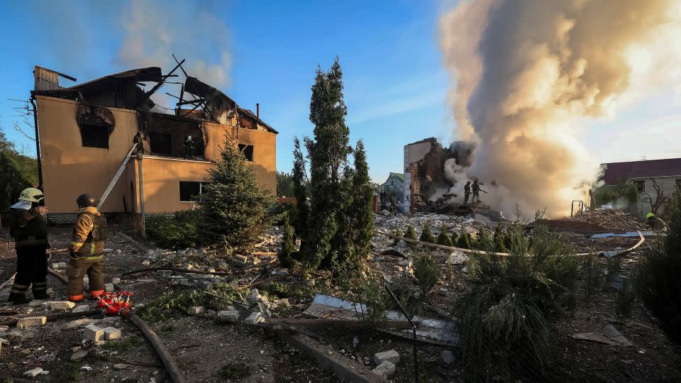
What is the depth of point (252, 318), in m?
4.086
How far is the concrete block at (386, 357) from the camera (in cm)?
324.6
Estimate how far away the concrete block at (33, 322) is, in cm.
393.2
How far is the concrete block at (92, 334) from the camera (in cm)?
354.5
